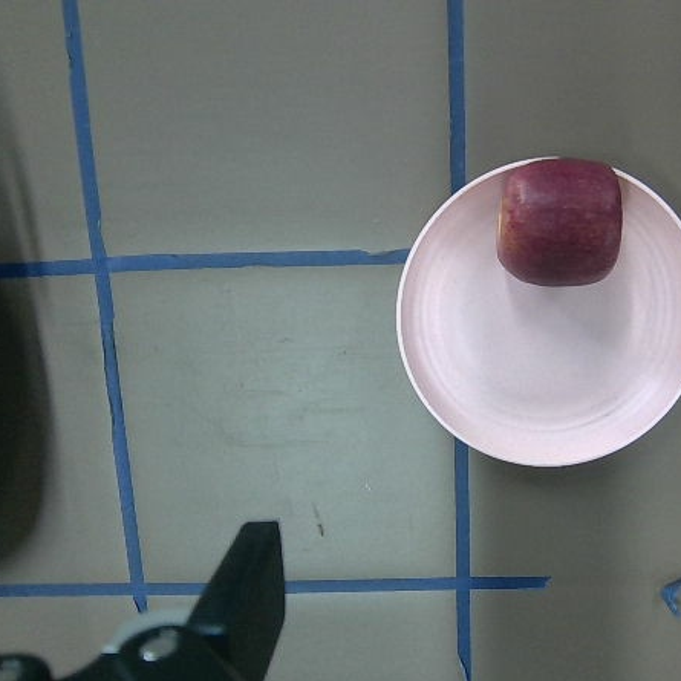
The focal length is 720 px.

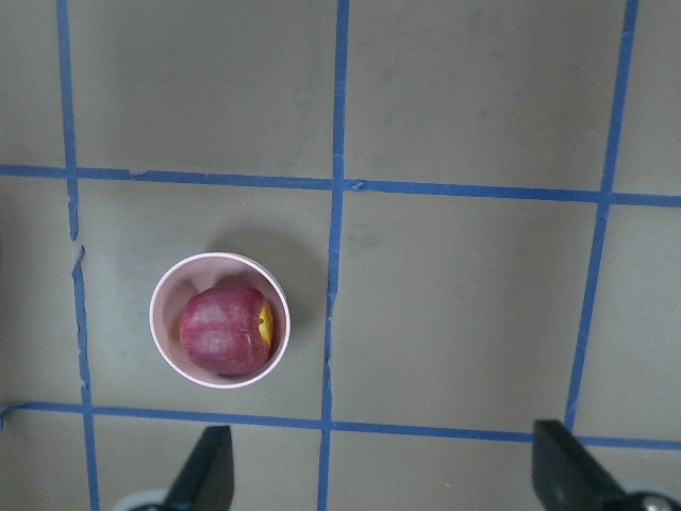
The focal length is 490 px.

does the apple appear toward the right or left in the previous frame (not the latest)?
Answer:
right
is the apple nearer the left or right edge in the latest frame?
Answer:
left
